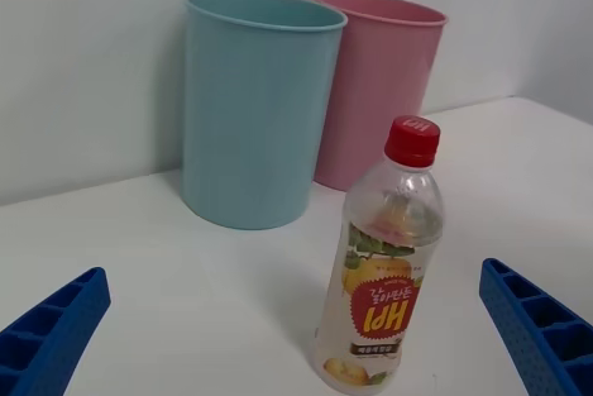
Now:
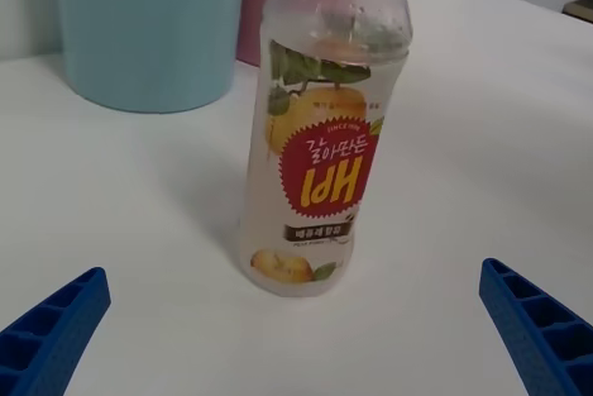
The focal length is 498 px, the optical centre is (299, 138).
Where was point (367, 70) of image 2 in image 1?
[412, 249]
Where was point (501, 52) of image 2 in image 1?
[544, 175]
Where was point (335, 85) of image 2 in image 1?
[391, 257]
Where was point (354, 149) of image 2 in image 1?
[402, 296]
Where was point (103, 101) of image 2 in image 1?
[211, 217]
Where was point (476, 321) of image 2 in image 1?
out of view
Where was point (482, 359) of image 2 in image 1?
out of view
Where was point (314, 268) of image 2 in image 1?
[370, 375]
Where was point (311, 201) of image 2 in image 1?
[371, 328]
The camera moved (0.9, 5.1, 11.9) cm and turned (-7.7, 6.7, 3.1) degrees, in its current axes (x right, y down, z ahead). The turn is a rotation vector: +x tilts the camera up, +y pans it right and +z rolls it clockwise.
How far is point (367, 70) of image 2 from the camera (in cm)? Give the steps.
Same point in image 1: (412, 249)
Lens distortion: small
Without the rotation = (412, 249) rotated by (7.7, -6.7, -3.1) degrees = (354, 174)
Shift in y = 174 − 70 = 104 px
Pixels from centre = 174 − 138 = 36 px
Depth = (focal length × move down − pixels from centre × move ahead) / shift = (498 × 5.1 − 36 × 11.9) / 104 = (2539.8 − 428.4) / 104 = 2111.4 / 104 = 20.3 cm
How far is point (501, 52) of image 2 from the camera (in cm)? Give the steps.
Same point in image 1: (544, 175)
Lens distortion: small
Without the rotation = (544, 175) rotated by (7.7, -6.7, -3.1) degrees = (475, 97)
Shift in y = 97 − 52 = 45 px
Pixels from centre = 97 − 138 = -41 px
Depth = (focal length × move down − pixels from centre × move ahead) / shift = (498 × 5.1 − (-41) × 11.9) / 45 = (2539.8 − (-487.9)) / 45 = 3027.7 / 45 = 67.3 cm
